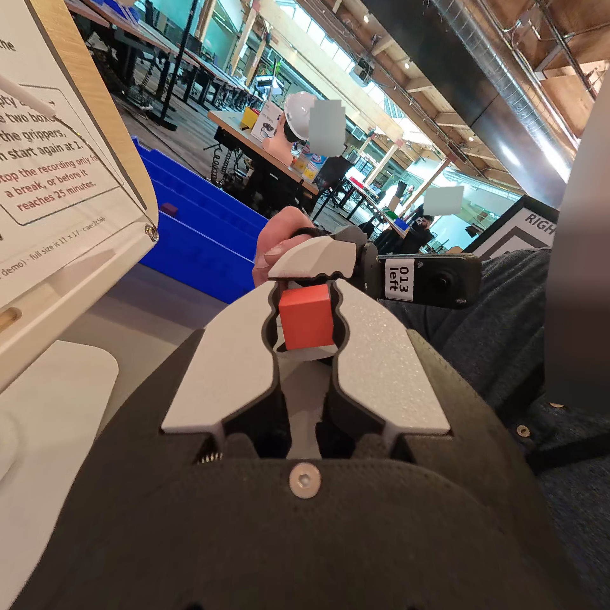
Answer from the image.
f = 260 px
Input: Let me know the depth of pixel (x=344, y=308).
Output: 10.4 cm
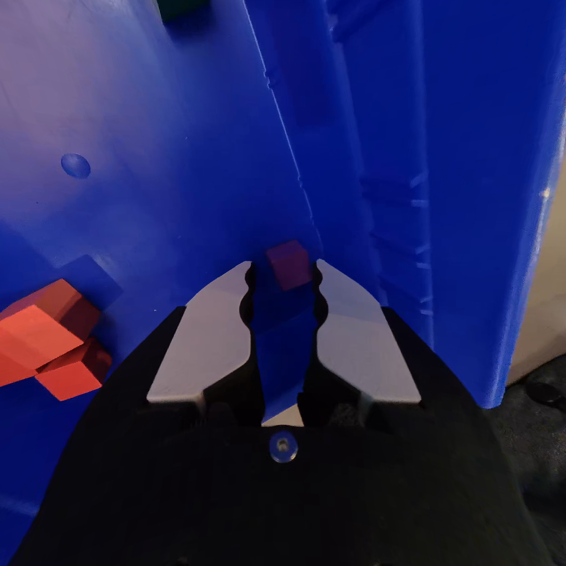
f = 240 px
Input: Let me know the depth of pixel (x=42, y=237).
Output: 10.7 cm
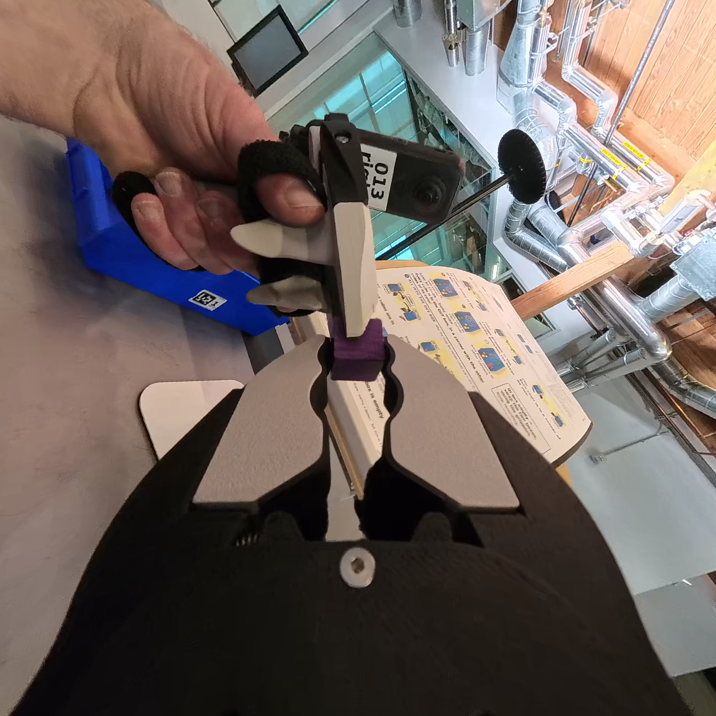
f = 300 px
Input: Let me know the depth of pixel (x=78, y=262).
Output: 30.0 cm
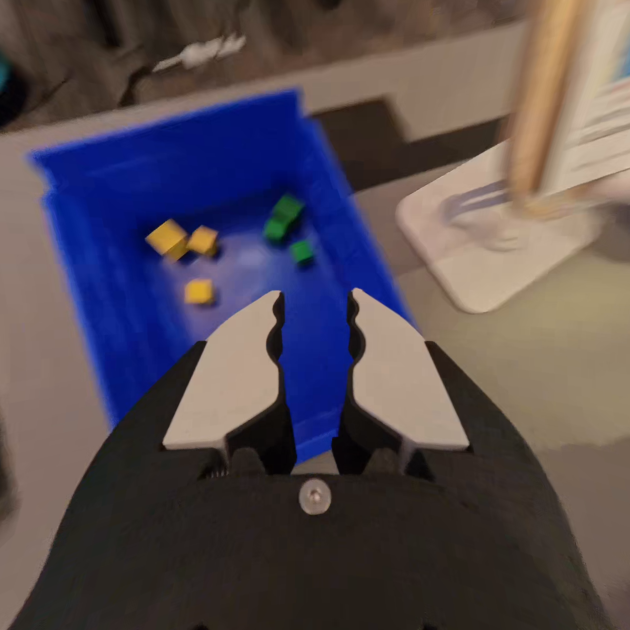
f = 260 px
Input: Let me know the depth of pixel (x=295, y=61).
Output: 122.2 cm
